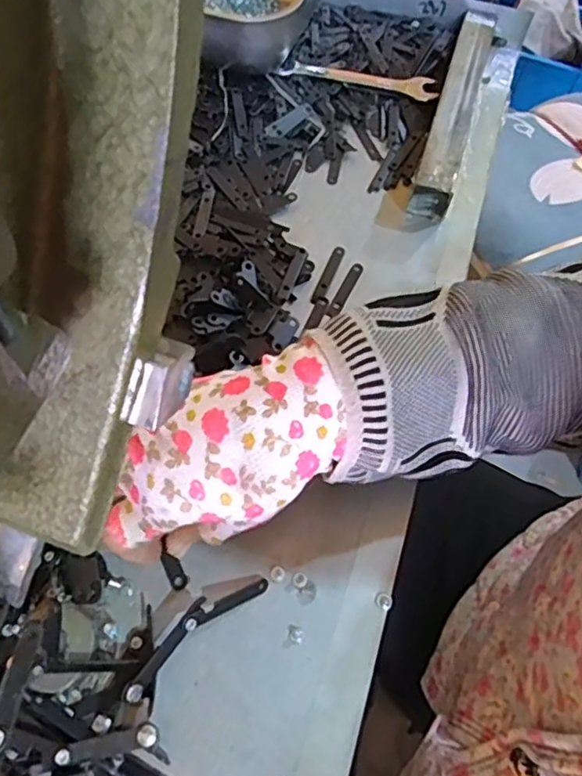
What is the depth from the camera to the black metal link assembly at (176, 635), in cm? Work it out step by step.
Edge pixels: (122, 698), (261, 576)
Actual size parallel to the image plane ≈ 9.2 cm
Size in the image = √((261 - 122)² + (698 - 576)²) = 185 px
Focal length ≈ 630 px
Depth = focal length × actual size / size in the image = 630 × 9.2 / 185 = 31.3 cm
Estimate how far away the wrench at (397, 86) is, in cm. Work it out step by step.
Edge pixels: (279, 69), (436, 98)
Actual size parallel to the image plane ≈ 14.1 cm
Size in the image = √((436 - 279)² + (98 - 69)²) = 160 px
Depth = focal length × actual size / size in the image = 630 × 14.1 / 160 = 55.5 cm
